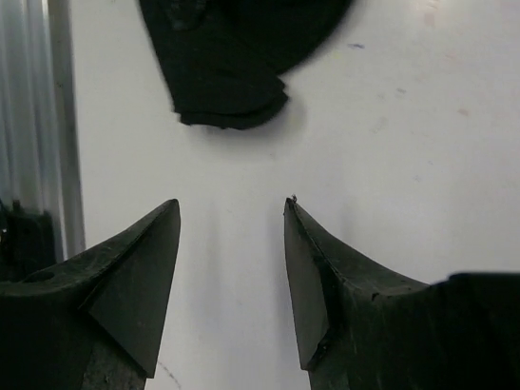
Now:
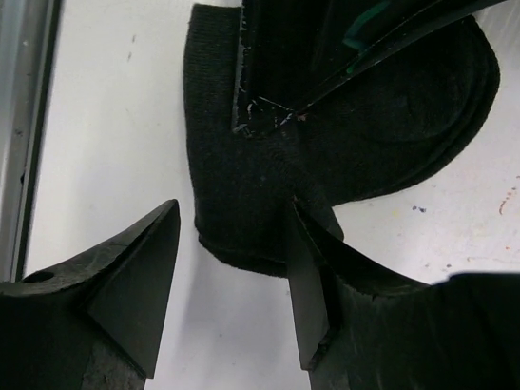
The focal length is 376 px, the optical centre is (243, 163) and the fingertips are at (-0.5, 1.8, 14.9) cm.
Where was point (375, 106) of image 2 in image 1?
out of view
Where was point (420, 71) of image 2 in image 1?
out of view
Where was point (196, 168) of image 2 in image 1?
[164, 65]
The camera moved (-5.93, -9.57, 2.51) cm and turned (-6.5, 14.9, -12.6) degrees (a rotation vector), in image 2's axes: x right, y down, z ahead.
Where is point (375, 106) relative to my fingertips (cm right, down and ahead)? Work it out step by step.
In image 1: out of view, so can't triangulate
Depth by eye ≈ 15.3 cm
Right of the camera = (x - centre x) × depth / focal length = (375 - 243) × 15.3 / 376 = 5.4 cm
Down from the camera = (y - centre y) × depth / focal length = (106 - 163) × 15.3 / 376 = -2.3 cm
From the fingertips = (right, down, depth) - fingertips = (5.4, -2.3, 15.3) - (-0.5, 1.8, 14.9) = (5.9, -4.1, 0.4) cm
Between the fingers? no
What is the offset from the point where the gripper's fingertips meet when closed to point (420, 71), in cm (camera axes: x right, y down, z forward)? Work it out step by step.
In image 1: out of view, so can't triangulate
Depth by eye ≈ 15.0 cm
Right of the camera = (x - centre x) × depth / focal length = (420 - 243) × 15.0 / 376 = 7.1 cm
Down from the camera = (y - centre y) × depth / focal length = (71 - 163) × 15.0 / 376 = -3.7 cm
From the fingertips = (right, down, depth) - fingertips = (7.1, -3.7, 15.0) - (-0.5, 1.8, 14.9) = (7.6, -5.5, 0.1) cm
Between the fingers? no
